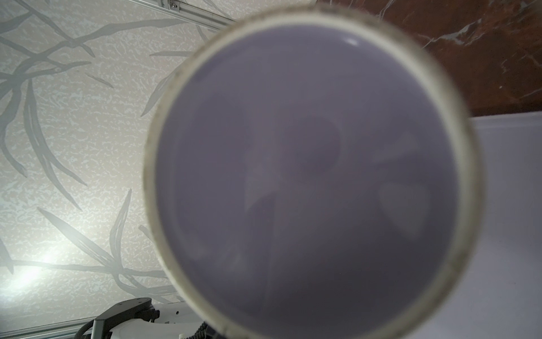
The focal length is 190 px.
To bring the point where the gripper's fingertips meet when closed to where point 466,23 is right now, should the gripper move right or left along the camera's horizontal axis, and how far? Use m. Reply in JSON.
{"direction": "right", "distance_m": 0.233}

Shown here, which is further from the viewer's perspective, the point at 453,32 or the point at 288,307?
the point at 453,32

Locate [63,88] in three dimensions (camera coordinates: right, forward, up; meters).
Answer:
(-0.600, 0.567, 0.229)

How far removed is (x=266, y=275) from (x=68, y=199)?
82.4 cm

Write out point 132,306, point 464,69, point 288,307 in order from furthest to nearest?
point 132,306, point 464,69, point 288,307

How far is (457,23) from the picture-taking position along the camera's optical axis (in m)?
0.227

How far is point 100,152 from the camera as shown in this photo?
2.037 feet

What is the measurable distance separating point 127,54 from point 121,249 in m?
0.621

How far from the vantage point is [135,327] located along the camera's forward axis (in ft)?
1.000

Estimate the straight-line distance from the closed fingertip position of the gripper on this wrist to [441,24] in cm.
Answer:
34.9

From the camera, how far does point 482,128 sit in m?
0.199

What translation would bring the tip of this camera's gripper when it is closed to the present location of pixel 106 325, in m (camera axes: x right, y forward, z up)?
(-0.242, 0.193, -0.168)

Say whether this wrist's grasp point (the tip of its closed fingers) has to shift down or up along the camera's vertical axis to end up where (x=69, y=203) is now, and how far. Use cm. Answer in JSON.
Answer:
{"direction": "down", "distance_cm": 4.7}

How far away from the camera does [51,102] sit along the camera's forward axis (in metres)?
0.562

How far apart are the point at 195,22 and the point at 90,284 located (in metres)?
0.929

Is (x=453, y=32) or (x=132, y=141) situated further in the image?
(x=132, y=141)

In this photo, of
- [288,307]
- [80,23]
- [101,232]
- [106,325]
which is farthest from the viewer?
[101,232]

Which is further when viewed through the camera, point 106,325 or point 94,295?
point 94,295

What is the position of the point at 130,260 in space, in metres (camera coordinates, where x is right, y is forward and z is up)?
(-0.495, 0.701, -0.308)

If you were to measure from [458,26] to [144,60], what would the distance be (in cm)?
76.7

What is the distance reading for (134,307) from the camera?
350mm

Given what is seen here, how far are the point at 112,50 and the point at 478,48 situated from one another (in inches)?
33.10

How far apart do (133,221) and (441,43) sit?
2.907 ft

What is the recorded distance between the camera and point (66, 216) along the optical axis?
24.16 inches

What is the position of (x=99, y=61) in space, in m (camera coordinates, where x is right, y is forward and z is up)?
(-0.511, 0.587, 0.316)

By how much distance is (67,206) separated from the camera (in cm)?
61.1

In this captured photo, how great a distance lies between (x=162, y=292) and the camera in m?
0.761
